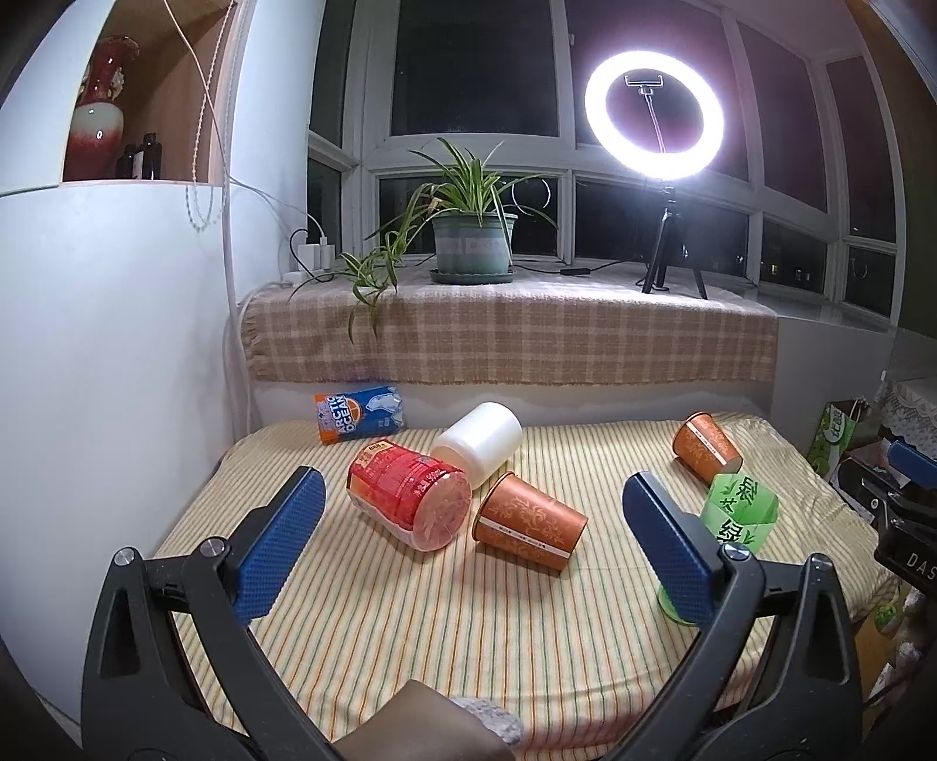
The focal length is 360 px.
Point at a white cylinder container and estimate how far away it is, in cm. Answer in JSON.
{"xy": [486, 437], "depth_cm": 37.6}
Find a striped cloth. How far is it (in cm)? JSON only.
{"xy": [577, 648], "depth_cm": 19.5}
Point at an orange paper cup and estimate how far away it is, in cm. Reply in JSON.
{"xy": [519, 518], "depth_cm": 26.9}
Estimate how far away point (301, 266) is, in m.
0.62
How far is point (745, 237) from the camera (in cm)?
114.1
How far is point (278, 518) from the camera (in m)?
0.08
